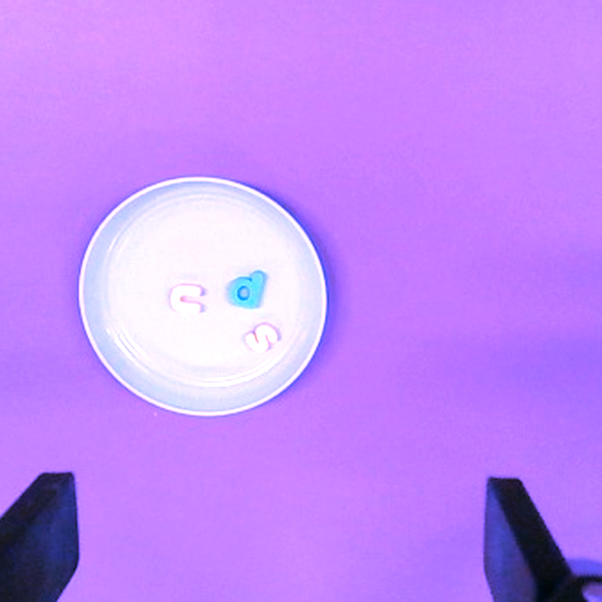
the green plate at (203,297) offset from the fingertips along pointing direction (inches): 16.2
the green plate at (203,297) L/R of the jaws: left
